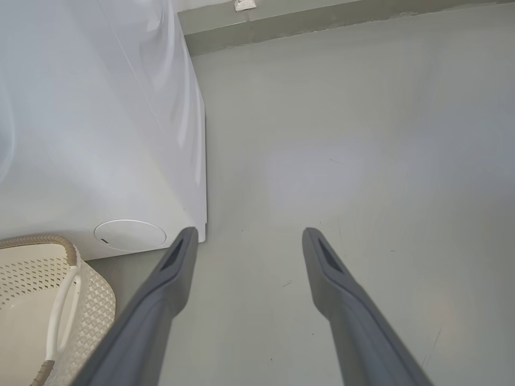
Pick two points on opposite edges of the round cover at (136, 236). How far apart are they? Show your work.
Actual span ≈ 10.5 cm
Opposite edges: (94, 231), (166, 240)
Apparent span = √((166 − 94)² + (240 − 231)²) = 73 px
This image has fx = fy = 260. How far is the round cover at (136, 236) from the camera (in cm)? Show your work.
Distance = focal length × actual span / apparent span = 260 × 10.5 / 73 = 37.4 cm
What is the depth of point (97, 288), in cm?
37.0
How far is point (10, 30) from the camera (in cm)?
17.5
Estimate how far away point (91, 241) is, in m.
0.404
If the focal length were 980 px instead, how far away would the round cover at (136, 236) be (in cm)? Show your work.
Distance = focal length × actual span / apparent span = 980 × 10.5 / 73 = 141.0 cm
